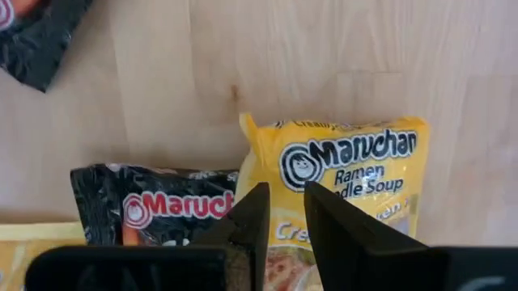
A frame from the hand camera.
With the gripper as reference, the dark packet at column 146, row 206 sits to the left.
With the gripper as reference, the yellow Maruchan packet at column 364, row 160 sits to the right.
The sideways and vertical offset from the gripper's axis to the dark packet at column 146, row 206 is 8 centimeters left and 3 centimeters down.
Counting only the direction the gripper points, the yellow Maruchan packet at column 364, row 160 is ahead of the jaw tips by 3 centimeters.
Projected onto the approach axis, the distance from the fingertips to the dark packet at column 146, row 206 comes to 4 centimeters.
